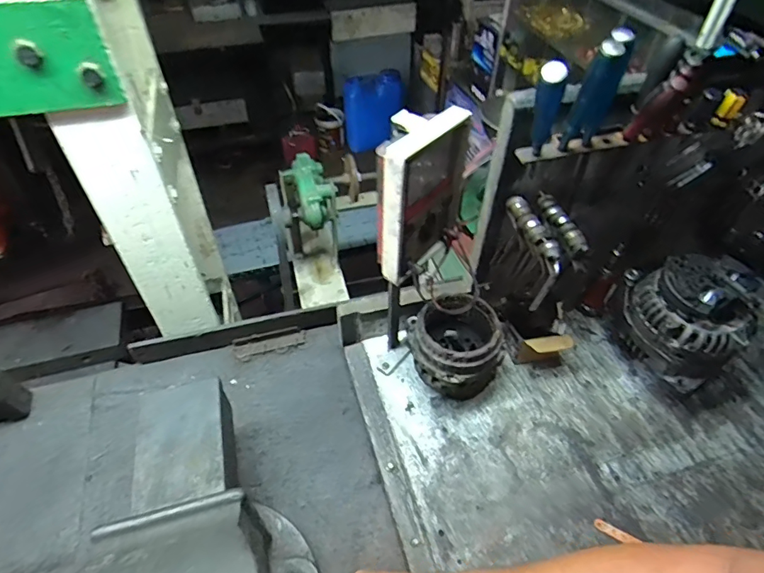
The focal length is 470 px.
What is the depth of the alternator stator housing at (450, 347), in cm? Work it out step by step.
Edge pixels: (457, 293), (457, 400)
Physical size ≈ 16.4 cm
Apparent size = 400 - 293 = 107 px
Distance from the camera = focal length * physical size / apparent size = 470 * 16.4 / 107 = 72.0 cm
